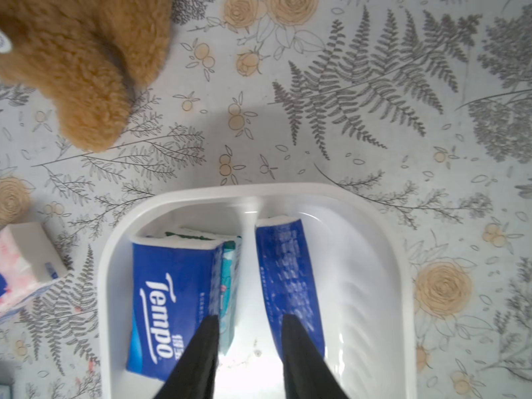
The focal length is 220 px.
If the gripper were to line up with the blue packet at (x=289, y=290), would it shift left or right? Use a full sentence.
To reach the blue packet at (x=289, y=290), the hand has to go right.

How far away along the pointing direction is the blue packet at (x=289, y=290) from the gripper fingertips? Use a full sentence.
In the gripper's forward direction, the gap from the tips to the blue packet at (x=289, y=290) measures 3.0 centimeters.

